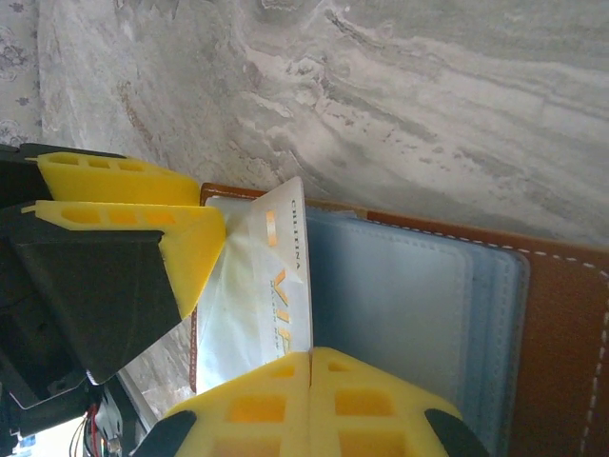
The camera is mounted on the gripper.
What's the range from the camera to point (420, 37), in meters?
around 0.092 meters

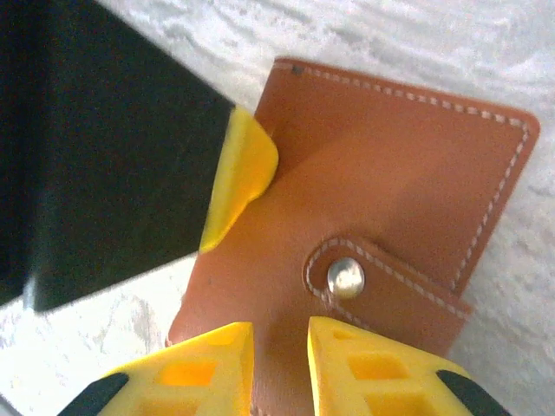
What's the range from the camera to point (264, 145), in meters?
around 0.091 meters

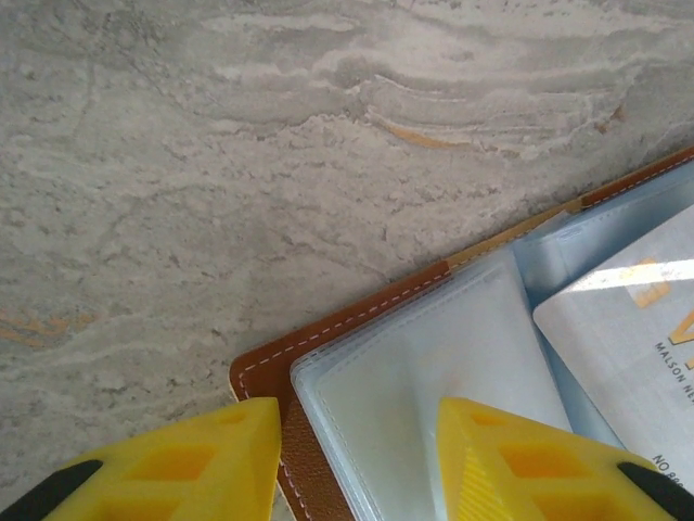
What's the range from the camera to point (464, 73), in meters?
around 0.106 meters

